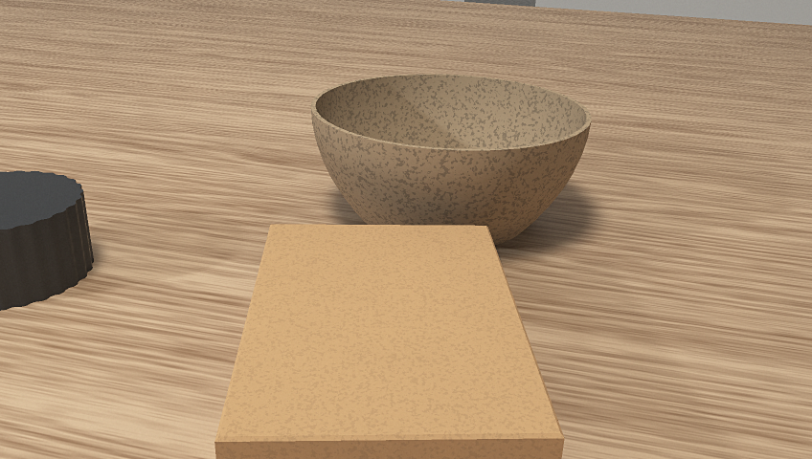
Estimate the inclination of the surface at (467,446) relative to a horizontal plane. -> About 90°.
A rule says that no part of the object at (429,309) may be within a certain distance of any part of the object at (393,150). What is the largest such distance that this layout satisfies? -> About 0.013 m.
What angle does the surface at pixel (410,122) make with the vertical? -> About 22°.
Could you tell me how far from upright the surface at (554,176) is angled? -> About 16°.
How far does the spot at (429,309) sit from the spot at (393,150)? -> About 0.077 m.
